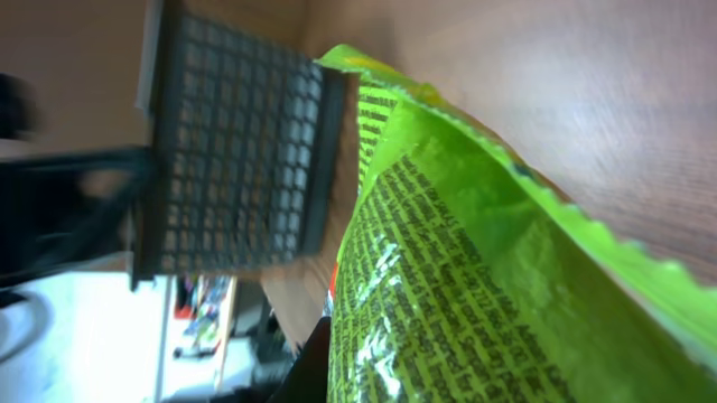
**Question:** When you look at this photo, can you tell me which of the two, pixel (550,80) or pixel (141,381), is positioned farther away from the camera that took it?
**Answer:** Pixel (141,381)

**Question:** distance camera pixel (156,348)
**Answer:** 2610 mm

**Question:** Is it pixel (28,165) or pixel (453,383) that's closer to the camera?
**Answer:** Pixel (453,383)

**Question:** Give me the direct distance from pixel (156,348) to pixel (141,381).
**Answer:** 260 mm

**Question:** What's the depth to pixel (711,87)?
**Answer:** 178 mm

**Question:** So how far away from us is pixel (615,317) in this picture?
**Answer:** 63 mm

